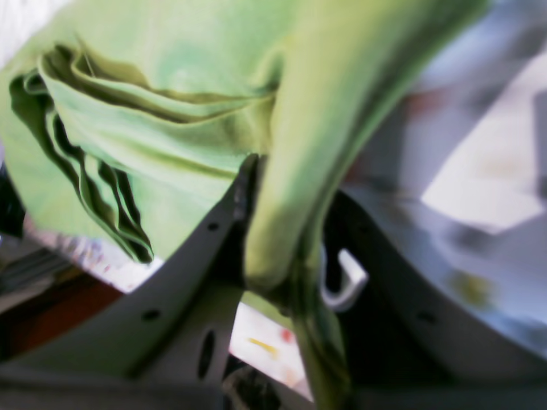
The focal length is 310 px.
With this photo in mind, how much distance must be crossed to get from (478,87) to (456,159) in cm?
1.9

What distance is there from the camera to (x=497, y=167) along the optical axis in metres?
0.08

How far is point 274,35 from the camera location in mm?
97

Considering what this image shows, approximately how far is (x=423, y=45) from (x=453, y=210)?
0.05 metres

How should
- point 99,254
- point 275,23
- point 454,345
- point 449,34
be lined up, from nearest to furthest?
point 454,345 < point 449,34 < point 275,23 < point 99,254

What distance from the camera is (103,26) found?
0.16m

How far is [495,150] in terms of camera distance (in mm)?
78

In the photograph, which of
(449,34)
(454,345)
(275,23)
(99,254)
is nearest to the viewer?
(454,345)

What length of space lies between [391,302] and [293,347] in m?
0.13

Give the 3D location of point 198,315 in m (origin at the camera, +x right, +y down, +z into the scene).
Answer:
(-0.015, 0.022, 0.063)

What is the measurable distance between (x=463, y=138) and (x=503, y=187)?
0.02 meters

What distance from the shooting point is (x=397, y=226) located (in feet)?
0.35

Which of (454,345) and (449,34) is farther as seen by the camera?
(449,34)

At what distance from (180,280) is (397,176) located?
0.07 m

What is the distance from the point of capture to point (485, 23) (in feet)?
0.22

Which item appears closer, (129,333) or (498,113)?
(129,333)

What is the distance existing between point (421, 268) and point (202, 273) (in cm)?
7.7

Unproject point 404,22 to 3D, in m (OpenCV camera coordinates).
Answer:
(0.031, -0.043, 0.071)

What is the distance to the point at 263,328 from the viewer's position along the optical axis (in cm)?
18.9

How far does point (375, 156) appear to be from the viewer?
0.325ft

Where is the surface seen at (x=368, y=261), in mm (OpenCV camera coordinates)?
(22, 13, 71)

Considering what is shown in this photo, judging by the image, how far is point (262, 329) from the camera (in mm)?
190
